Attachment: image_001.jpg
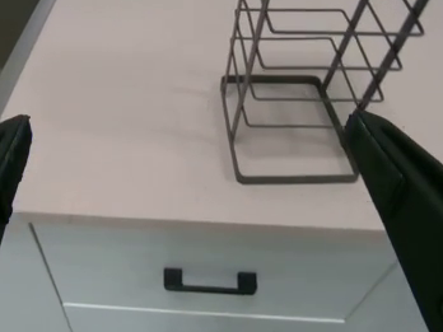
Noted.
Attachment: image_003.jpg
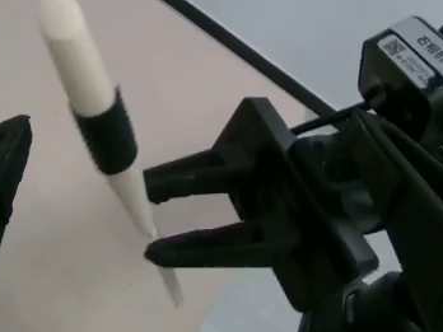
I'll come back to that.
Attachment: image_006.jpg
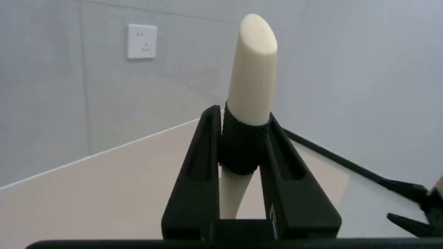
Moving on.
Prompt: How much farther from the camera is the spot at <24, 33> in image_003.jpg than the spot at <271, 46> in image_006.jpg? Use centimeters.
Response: 51.8

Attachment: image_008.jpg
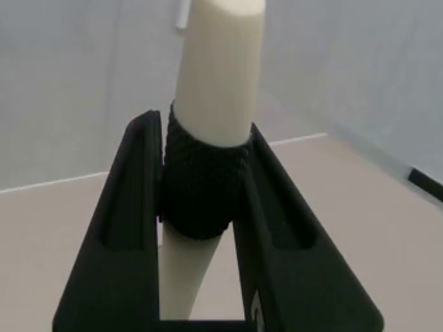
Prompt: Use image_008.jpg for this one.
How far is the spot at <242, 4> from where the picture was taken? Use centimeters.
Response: 8.1

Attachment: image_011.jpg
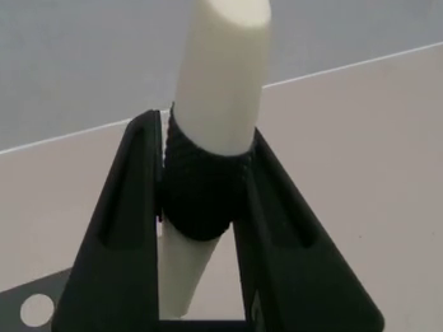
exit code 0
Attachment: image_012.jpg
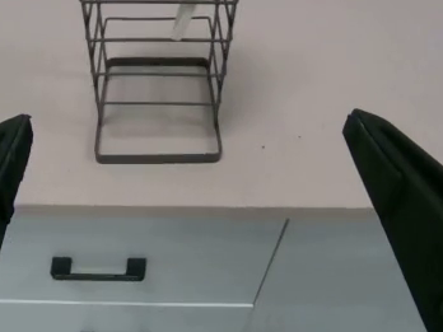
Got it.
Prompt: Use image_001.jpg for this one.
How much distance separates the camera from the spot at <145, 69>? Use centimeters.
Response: 49.1

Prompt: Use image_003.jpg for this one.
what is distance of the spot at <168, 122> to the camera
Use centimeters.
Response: 64.0

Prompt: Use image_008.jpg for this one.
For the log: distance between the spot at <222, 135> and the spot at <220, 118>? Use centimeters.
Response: 0.4

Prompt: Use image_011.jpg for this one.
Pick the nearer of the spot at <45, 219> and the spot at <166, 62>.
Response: spot at <45, 219>

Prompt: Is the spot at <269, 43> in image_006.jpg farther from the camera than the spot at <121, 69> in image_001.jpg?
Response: No.

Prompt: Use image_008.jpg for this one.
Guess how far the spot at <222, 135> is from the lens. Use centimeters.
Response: 9.1

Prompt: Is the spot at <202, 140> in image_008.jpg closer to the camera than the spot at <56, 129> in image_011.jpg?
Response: Yes.

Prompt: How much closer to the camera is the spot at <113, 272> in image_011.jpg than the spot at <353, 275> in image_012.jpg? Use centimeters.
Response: 43.6

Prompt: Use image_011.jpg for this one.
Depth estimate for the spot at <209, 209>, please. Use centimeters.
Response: 9.7

